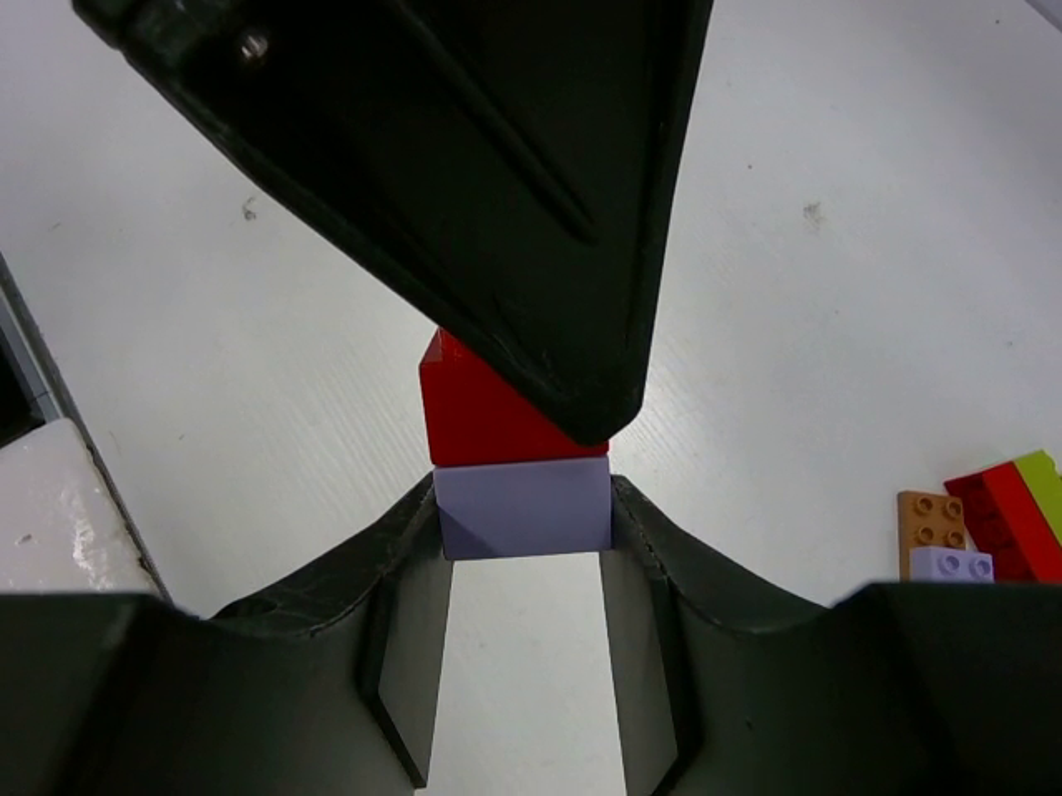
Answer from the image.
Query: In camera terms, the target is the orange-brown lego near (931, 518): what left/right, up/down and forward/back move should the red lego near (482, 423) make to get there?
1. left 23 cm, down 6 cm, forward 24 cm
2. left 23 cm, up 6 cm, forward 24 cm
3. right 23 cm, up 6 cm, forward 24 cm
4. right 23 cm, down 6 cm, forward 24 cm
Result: 4
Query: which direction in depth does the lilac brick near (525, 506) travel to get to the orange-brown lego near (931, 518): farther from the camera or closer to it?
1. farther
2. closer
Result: 1
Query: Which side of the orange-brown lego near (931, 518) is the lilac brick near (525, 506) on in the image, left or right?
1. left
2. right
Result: 1
